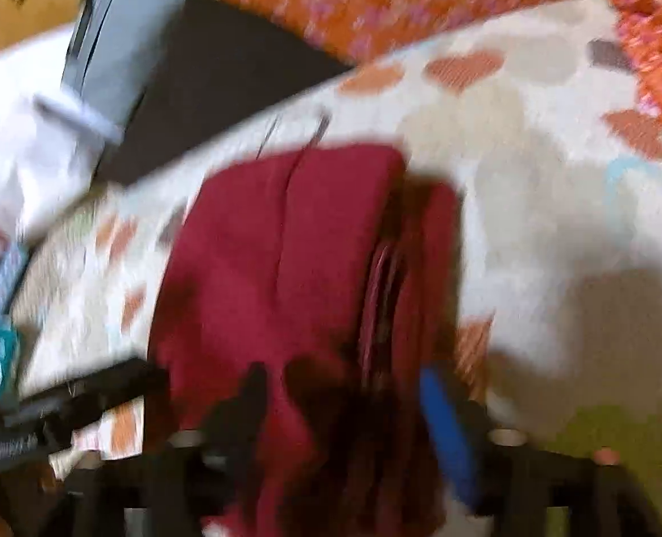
### For this image, determine the depth of the point at (484, 337). Round it.
0.17 m

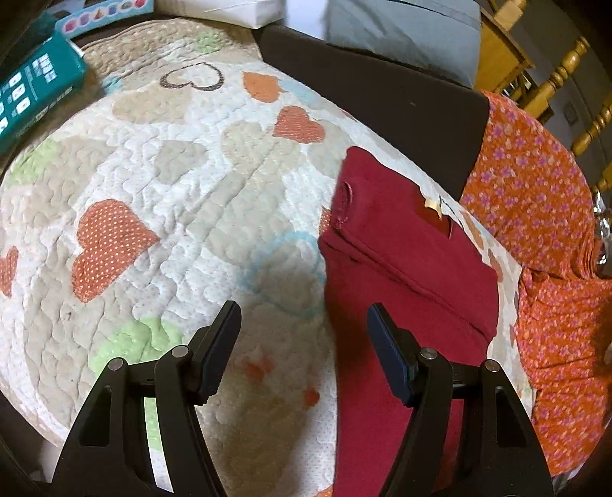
### For this image, determine the depth of the point at (299, 354). Round it.
0.19 m

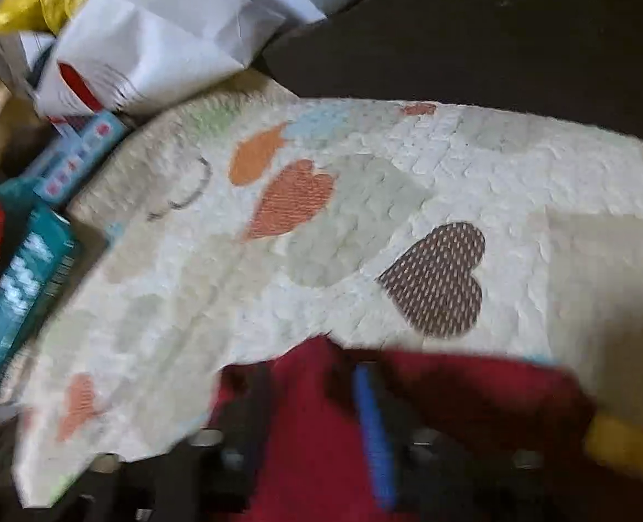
### For this image, determine the depth of the point at (269, 141). Round it.
0.40 m

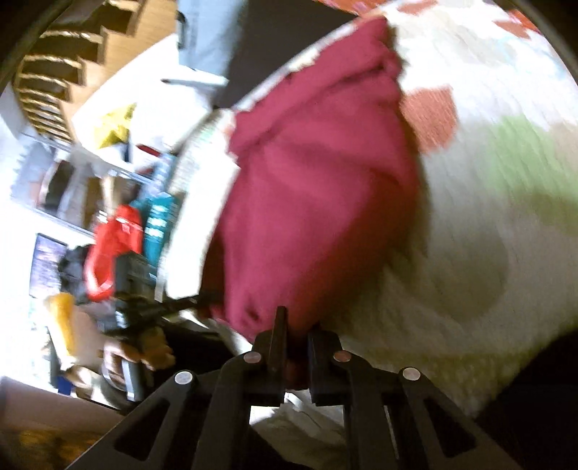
### For this image, determine the depth of the point at (477, 282). Round it.
0.09 m

